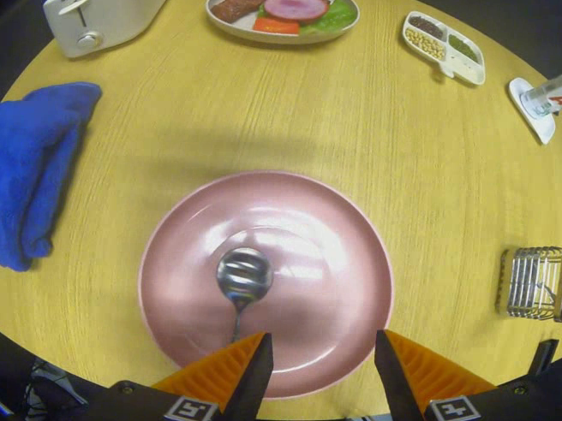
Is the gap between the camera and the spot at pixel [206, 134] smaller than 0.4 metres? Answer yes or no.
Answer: yes
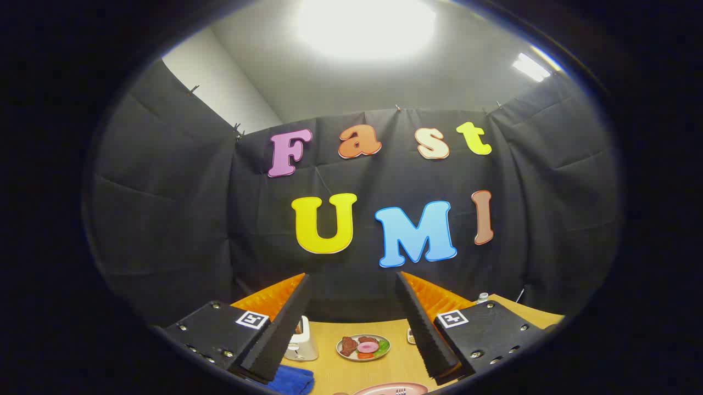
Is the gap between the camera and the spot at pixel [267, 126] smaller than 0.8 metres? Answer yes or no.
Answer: no
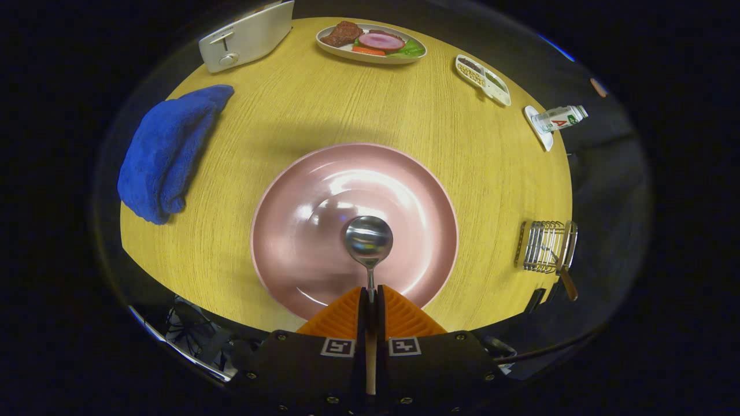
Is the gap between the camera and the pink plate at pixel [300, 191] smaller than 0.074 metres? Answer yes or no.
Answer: no
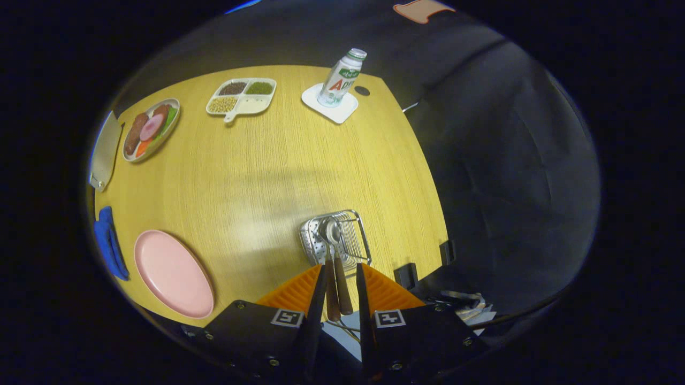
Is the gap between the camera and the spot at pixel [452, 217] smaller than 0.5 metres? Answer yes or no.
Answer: no
